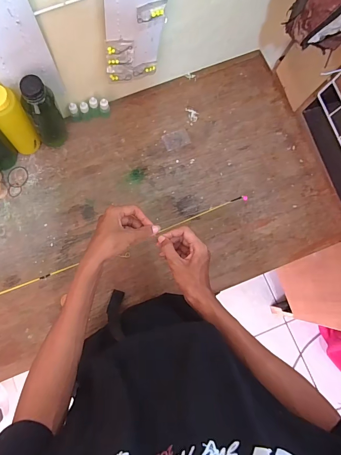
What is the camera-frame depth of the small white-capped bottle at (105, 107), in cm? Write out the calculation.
Opposite edges: (104, 98), (104, 116)
Actual size across the line of sight ≈ 4.2 cm
Size in the image = 116 − 98 = 18 px
Focal length ≈ 310 px
Distance = focal length × actual size / size in the image = 310 × 4.2 / 18 = 72.3 cm
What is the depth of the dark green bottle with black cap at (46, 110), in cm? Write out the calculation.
Opposite edges: (25, 75), (60, 146)
Actual size across the line of sight ≈ 15.8 cm
Size in the image = √((60 − 25)² + (146 − 75)²) = 79 px
Distance = focal length × actual size / size in the image = 310 × 15.8 / 79 = 62.0 cm
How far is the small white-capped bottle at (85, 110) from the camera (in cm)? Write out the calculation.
Opposite edges: (82, 101), (85, 119)
Actual size across the line of sight ≈ 4.3 cm
Size in the image = √((85 − 82)² + (119 − 101)²) = 18 px
Distance = focal length × actual size / size in the image = 310 × 4.3 / 18 = 74.1 cm
